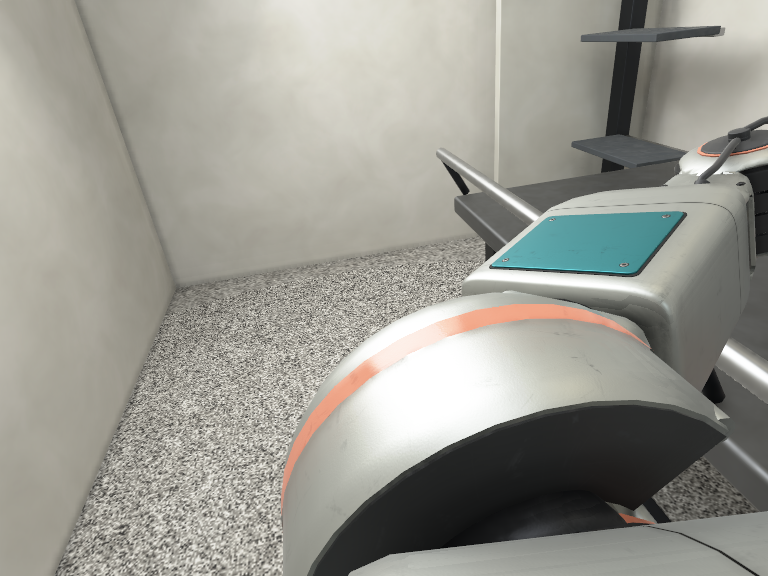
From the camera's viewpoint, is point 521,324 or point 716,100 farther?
point 716,100

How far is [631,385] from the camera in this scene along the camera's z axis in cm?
15.9

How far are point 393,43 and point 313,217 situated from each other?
109.3 cm

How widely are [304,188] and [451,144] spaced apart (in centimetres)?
94.5

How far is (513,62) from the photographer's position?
2.430 m

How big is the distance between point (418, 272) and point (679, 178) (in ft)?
8.109

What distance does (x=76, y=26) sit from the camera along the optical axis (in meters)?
2.235

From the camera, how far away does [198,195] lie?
278.3 cm

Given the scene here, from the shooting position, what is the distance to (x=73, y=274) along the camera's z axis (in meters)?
1.807

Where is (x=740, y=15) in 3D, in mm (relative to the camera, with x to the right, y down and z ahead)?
(1533, -1172, 2039)

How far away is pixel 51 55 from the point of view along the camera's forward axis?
194.4 cm

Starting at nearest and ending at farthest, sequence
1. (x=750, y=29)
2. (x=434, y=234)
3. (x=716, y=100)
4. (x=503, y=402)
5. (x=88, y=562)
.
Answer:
1. (x=503, y=402)
2. (x=88, y=562)
3. (x=750, y=29)
4. (x=716, y=100)
5. (x=434, y=234)

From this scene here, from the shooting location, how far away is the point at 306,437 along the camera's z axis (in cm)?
19.8

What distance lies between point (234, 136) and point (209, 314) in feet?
3.326

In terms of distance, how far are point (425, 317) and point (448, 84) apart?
2853mm

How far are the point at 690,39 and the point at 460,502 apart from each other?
290.2 centimetres

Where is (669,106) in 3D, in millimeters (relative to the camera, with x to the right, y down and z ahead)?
(1513, -962, 2513)

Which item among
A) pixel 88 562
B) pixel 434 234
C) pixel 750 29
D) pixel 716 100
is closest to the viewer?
pixel 88 562

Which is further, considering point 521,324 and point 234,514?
point 234,514

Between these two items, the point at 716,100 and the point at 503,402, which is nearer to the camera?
the point at 503,402

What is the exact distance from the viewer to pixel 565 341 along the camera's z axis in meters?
0.176

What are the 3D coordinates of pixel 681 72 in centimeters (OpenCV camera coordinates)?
(150.4, -109.0, 239.8)

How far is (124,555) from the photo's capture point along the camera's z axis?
143.0 cm
